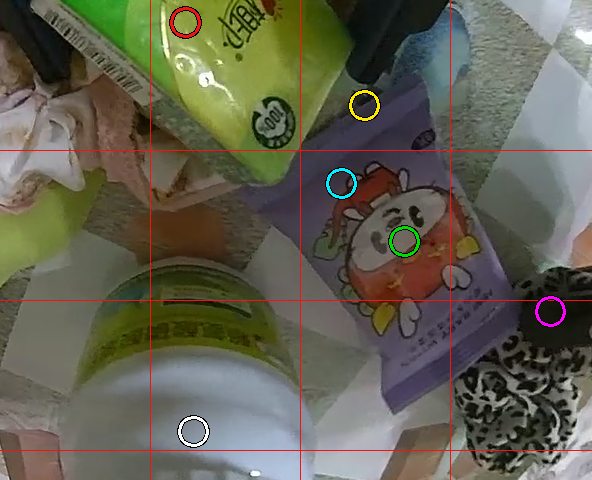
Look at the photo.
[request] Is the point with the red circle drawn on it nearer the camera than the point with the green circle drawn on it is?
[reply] yep
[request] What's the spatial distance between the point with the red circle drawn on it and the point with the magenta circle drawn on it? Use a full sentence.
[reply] Measured point to point, the point with the red circle drawn on it and the point with the magenta circle drawn on it are 0.144 m apart.
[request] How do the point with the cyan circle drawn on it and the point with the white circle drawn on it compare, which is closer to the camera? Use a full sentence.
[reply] Of the point with the white circle drawn on it and the point with the cyan circle drawn on it, the one nearer the lens is the point with the white circle drawn on it.
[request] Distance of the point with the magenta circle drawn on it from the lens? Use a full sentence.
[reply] The estimated depth of the point with the magenta circle drawn on it from the camera is 0.144 m.
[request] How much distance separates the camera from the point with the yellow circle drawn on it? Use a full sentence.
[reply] The picture puts the point with the yellow circle drawn on it at a depth of 0.135 m.
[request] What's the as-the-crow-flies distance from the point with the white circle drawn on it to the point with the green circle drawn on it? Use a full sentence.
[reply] The 3D distance between the point with the white circle drawn on it and the point with the green circle drawn on it comes to 0.087 m.
